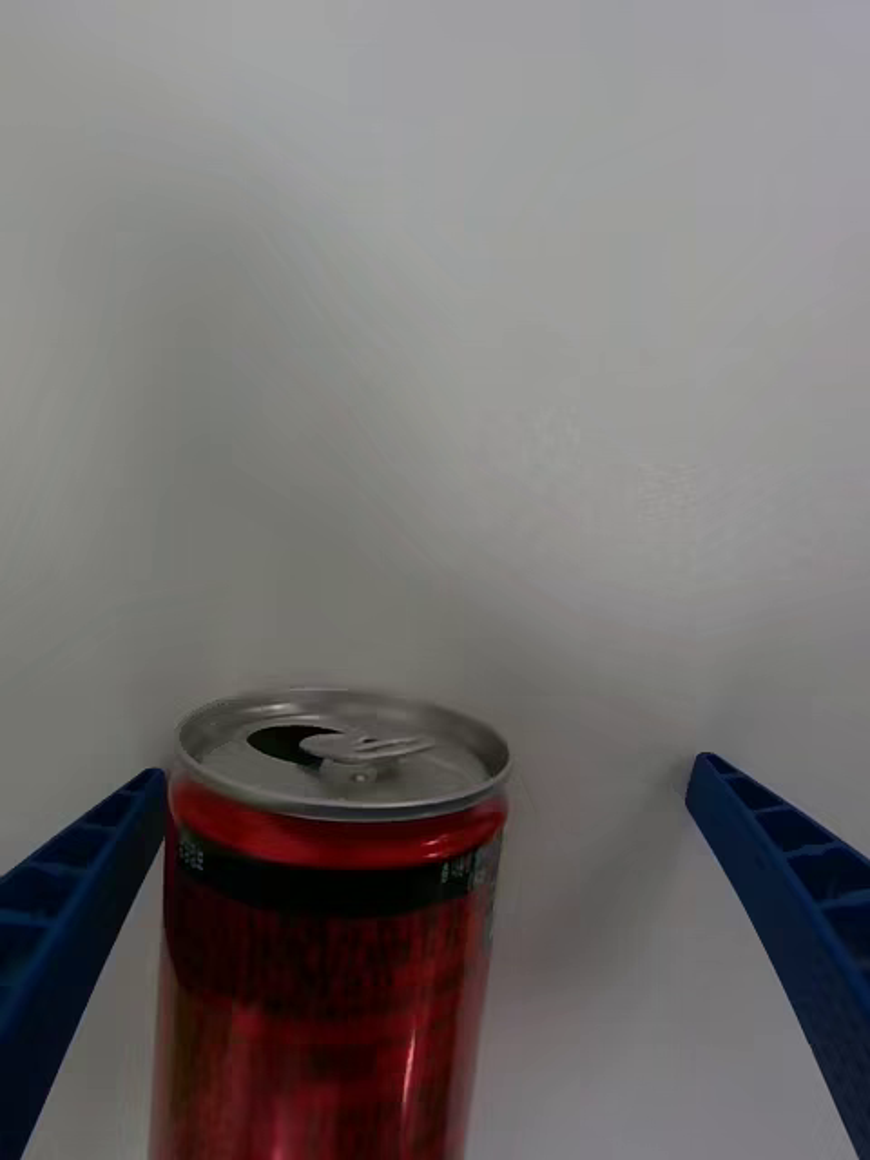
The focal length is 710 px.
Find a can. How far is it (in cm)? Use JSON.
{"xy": [327, 908], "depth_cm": 8.8}
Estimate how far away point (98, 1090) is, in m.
0.149
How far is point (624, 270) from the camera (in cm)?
12.9
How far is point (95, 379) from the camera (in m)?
0.132
